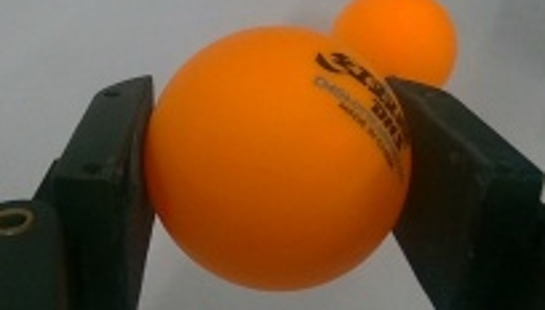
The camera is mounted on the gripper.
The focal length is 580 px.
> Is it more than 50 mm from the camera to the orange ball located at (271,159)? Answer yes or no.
Yes
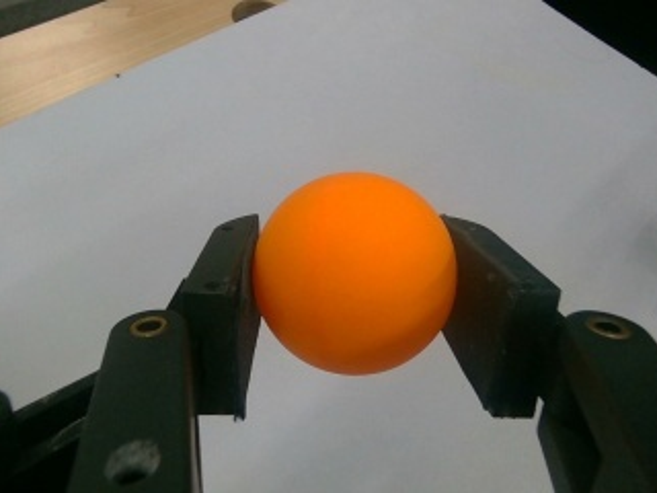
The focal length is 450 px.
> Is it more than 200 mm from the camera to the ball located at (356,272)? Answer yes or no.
No
